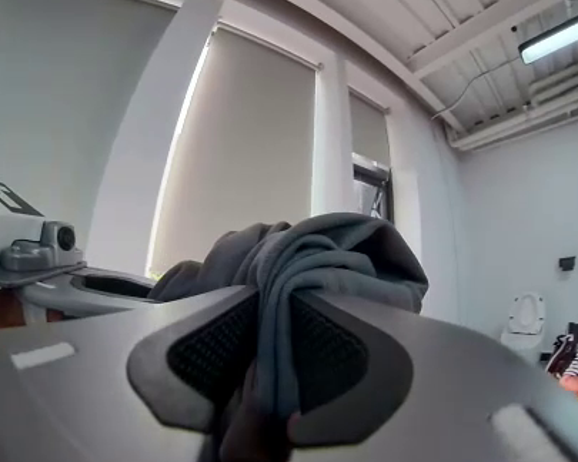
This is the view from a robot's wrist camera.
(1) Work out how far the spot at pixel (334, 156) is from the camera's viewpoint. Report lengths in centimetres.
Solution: 114 cm
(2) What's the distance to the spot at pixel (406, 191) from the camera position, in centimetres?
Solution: 164 cm
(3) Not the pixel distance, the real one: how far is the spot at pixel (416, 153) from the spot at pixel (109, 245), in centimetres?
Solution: 207 cm
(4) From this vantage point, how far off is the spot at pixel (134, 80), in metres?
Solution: 0.70 m
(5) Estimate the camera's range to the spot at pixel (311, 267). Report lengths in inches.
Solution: 4 in
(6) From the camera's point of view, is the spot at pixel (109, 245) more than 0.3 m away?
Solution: yes
